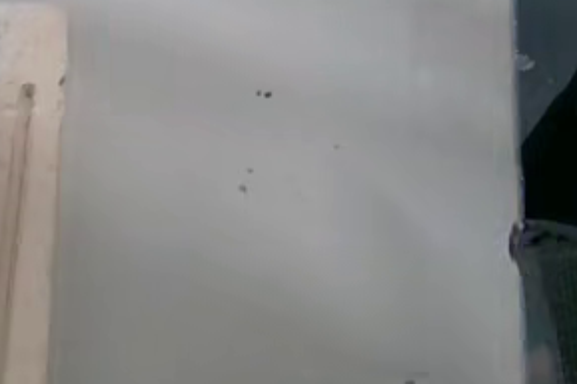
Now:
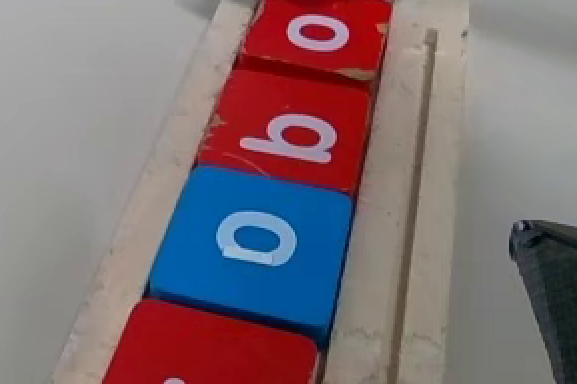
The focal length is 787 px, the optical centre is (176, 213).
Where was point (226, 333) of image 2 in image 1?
out of view
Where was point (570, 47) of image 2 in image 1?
[169, 76]
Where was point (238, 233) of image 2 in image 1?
out of view
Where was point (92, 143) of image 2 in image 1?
out of view
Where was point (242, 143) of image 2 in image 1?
out of view
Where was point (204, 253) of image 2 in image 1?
out of view
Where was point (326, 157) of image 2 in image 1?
out of view
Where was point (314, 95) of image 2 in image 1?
out of view
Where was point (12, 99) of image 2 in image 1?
out of view
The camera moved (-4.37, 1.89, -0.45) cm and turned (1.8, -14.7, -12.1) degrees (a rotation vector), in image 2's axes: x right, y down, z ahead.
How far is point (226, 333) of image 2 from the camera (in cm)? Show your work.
Same point in image 1: out of view, so can't triangulate
Depth by eye ≈ 12.6 cm
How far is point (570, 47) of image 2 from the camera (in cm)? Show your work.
Same point in image 1: (169, 76)
Lens distortion: small
Corrected for the turn = (169, 76) rotated by (-1.8, 14.7, 12.1) degrees = (401, 120)
Shift in x = 401 − 570 = -169 px
Pixels from centre = 401 − 176 = 225 px
Depth = (focal length × move right − pixels from centre × move ahead) ÷ shift = (787 × (-4.37) − 225 × (-0.45)) ÷ (-169) = (-3439.19 − (-101.25)) ÷ (-169) = -3337.94 ÷ (-169) = 19.8 cm
